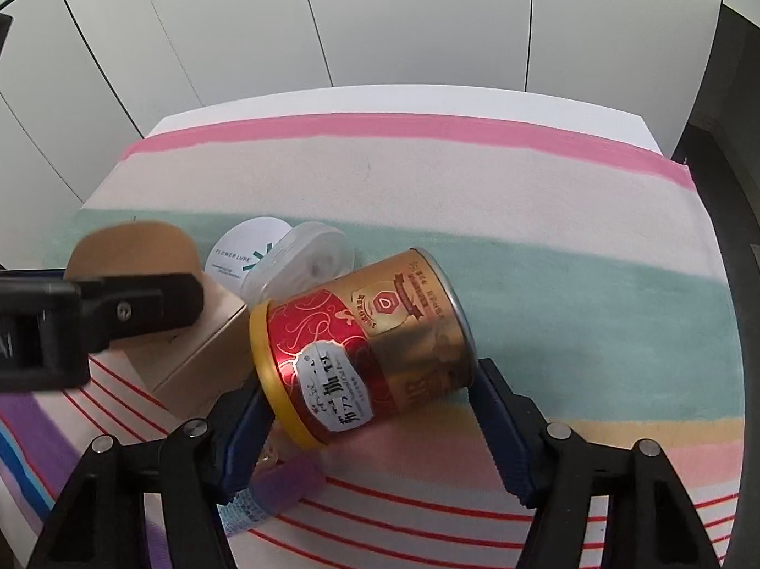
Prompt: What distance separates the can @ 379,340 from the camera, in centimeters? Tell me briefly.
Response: The can @ 379,340 lies at roughly 9.2 cm from the camera.

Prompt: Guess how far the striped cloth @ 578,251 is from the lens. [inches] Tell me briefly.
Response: In camera coordinates, the striped cloth @ 578,251 has a depth of 6.1 in.

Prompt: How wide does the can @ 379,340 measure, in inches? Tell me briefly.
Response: The estimated width of the can @ 379,340 is 2.4 in.

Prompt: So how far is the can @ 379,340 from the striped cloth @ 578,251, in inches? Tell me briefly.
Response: The actual distance between the can @ 379,340 and the striped cloth @ 578,251 is close to 5.0 in.

